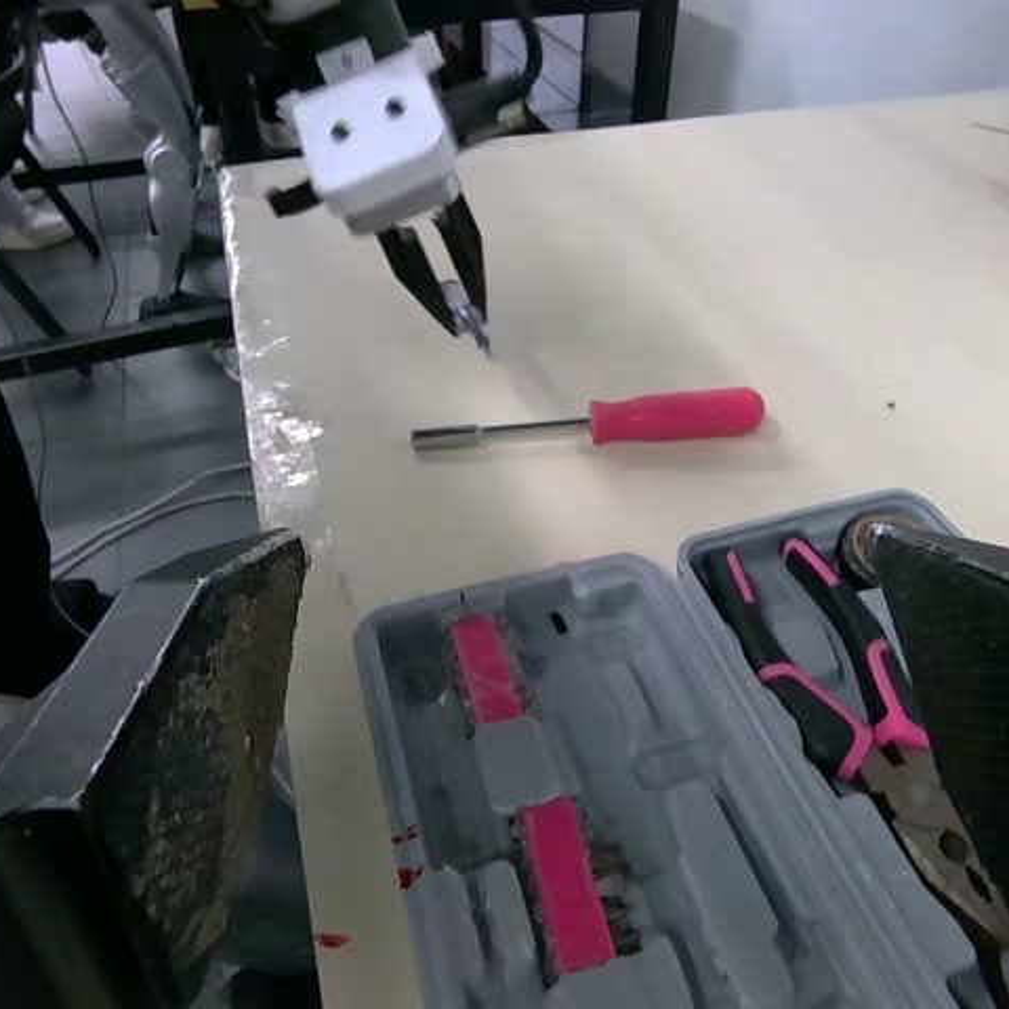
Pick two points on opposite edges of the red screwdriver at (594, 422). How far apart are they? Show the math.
Actual span ≈ 16.7 cm
Opposite edges: (412, 438), (764, 409)
Span in pixels = √((764 − 412)² + (438 − 409)²) = 353 px
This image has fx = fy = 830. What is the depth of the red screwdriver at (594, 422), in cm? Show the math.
Depth = focal length × actual span ÷ span in pixels = 830 × 16.7 ÷ 353 = 39.3 cm
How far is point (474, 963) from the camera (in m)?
0.22
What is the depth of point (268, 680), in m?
0.09
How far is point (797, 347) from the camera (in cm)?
45.8
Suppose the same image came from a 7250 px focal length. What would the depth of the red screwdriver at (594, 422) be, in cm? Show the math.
Depth = focal length × actual span ÷ span in pixels = 7250 × 16.7 ÷ 353 = 343.0 cm
